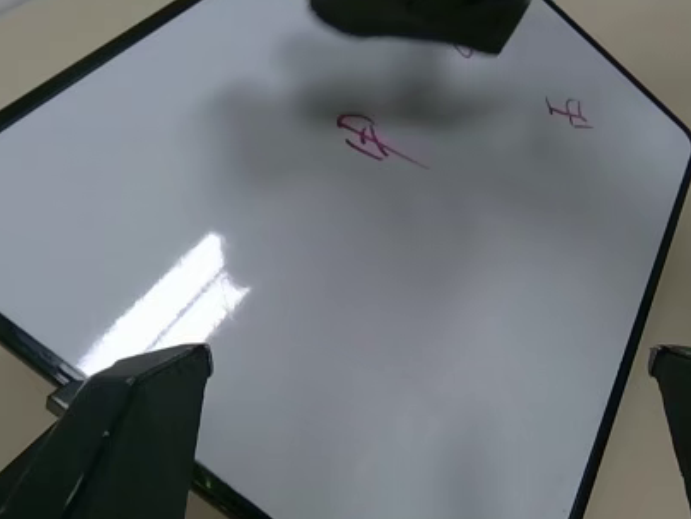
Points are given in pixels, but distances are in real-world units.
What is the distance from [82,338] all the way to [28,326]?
0.47 inches

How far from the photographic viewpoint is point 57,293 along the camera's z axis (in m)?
0.160

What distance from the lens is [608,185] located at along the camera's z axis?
0.276 meters

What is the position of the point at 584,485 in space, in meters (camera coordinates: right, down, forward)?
(0.072, 0.068, 0.196)

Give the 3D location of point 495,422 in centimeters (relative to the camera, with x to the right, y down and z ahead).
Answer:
(4.5, 4.9, 19.7)

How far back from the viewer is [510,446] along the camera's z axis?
19.5cm

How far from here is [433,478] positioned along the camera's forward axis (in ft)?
0.591

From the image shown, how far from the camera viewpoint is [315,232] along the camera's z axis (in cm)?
20.3

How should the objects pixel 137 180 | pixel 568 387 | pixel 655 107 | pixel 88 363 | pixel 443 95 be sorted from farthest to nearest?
pixel 655 107 > pixel 443 95 > pixel 568 387 > pixel 137 180 > pixel 88 363

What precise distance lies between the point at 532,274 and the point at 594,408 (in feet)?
0.164

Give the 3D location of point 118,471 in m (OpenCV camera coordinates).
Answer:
(-0.023, 0.022, 0.069)

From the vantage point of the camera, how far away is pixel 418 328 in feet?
0.665

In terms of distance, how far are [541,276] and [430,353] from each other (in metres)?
0.060

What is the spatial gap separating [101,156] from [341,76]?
0.299 feet

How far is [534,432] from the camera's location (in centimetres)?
20.1

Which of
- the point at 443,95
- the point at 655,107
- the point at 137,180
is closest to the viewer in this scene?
the point at 137,180

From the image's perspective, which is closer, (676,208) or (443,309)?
(443,309)

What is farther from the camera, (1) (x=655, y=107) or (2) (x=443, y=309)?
(1) (x=655, y=107)

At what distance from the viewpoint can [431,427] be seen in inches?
7.40

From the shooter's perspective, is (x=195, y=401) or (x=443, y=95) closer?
(x=195, y=401)

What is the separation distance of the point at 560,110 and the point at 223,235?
169 mm

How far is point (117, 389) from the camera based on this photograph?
0.251ft

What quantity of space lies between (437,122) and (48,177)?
13.5 centimetres
